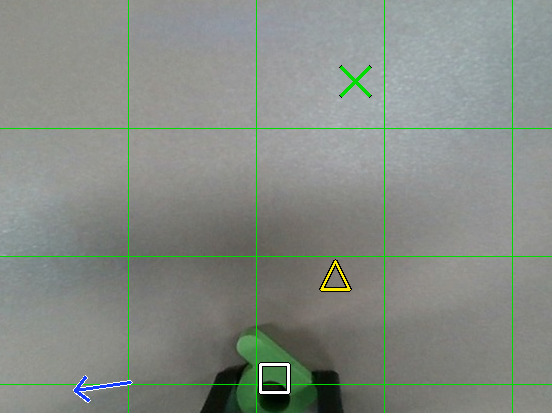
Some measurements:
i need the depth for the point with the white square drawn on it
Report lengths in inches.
5.6
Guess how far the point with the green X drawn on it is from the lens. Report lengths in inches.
5.6
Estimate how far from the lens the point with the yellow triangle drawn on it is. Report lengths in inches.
5.8
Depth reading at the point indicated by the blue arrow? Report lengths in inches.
6.2
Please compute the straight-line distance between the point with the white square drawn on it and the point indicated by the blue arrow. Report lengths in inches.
2.8
